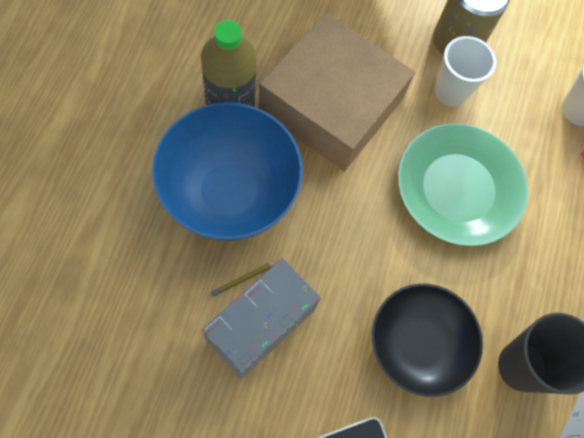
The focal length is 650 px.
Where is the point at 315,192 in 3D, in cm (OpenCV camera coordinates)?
(3.0, -3.5, 83.8)

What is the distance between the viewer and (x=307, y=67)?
823mm

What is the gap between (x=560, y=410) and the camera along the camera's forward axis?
0.765m

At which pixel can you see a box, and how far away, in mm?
[334,90], 814 mm

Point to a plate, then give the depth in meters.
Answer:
(463, 184), 0.853 meters

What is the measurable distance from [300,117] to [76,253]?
0.317 meters

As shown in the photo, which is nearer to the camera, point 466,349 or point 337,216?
point 466,349

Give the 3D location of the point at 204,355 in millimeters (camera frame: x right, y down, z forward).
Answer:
(-100, 157, 758)

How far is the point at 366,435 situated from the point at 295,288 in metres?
0.185

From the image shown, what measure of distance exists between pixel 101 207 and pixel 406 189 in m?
0.381

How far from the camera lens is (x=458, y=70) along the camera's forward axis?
2.933ft

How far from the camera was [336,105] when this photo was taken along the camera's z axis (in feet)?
2.646

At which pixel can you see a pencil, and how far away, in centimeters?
[243, 278], 78.6 centimeters

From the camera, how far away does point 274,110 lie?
2.762 feet

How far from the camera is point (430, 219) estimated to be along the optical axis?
0.823 meters

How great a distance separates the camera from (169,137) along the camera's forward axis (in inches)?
30.88

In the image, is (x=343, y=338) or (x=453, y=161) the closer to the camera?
(x=343, y=338)

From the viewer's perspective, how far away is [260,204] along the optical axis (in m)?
0.820

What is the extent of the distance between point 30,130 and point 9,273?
0.188 m

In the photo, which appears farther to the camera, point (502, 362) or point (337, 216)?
point (337, 216)
